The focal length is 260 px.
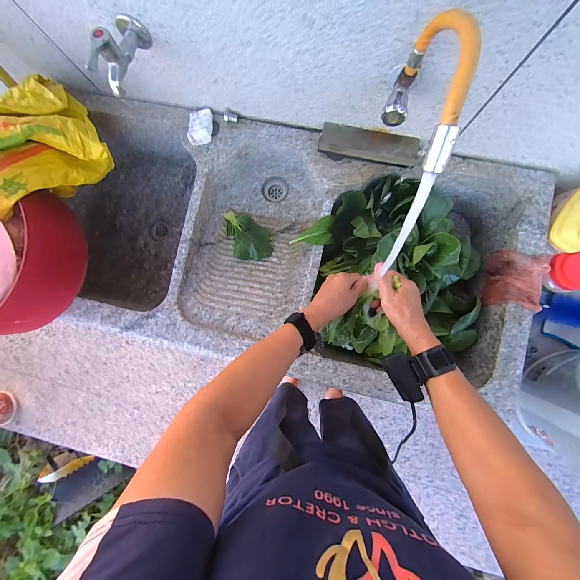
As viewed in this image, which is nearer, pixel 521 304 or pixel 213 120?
pixel 521 304

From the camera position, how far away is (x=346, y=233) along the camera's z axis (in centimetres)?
65.2

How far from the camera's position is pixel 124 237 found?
79.3cm

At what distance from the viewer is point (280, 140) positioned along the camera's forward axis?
22.83 inches

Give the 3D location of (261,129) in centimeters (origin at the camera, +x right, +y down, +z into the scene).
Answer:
(-6.4, -36.1, 58.2)

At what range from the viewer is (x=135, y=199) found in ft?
2.622

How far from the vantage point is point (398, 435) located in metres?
1.221

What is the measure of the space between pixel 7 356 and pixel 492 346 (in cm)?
205.1

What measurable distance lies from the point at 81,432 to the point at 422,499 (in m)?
1.691

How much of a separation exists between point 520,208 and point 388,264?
1.242 feet

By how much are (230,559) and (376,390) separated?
1.350 feet

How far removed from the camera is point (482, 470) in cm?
29.7

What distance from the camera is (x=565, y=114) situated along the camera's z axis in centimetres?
40.6

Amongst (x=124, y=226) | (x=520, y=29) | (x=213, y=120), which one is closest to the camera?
(x=520, y=29)

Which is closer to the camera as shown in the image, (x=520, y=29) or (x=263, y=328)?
(x=520, y=29)

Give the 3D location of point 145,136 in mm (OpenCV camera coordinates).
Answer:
(-381, -404, 678)

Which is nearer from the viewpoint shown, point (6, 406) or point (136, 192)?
point (136, 192)

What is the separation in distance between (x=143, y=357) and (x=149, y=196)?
867mm

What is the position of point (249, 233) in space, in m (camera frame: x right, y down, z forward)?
(-0.097, -0.136, 0.623)

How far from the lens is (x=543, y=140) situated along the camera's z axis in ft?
1.509

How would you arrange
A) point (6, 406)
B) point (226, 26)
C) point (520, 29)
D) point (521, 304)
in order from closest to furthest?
point (520, 29), point (226, 26), point (521, 304), point (6, 406)

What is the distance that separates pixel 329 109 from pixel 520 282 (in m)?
0.511

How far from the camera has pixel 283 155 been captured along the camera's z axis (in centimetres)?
63.2
